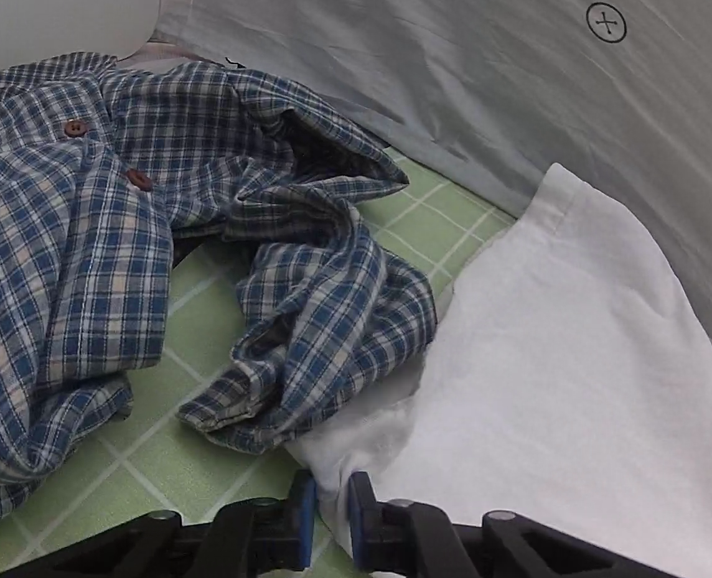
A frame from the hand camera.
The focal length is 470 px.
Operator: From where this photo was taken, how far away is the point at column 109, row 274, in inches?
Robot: I'd estimate 5.0 in.
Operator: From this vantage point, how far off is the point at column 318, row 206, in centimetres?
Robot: Somewhere near 19.2 cm.
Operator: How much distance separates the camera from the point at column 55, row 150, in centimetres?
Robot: Estimated at 15.0 cm.
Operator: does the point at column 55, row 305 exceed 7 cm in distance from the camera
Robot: Yep.
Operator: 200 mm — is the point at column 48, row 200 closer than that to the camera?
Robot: Yep.
